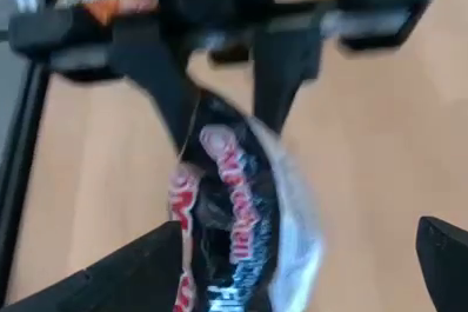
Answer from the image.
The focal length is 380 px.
- is the packet at (240, 261) on the gripper's right side
[A] Yes [B] No
- B
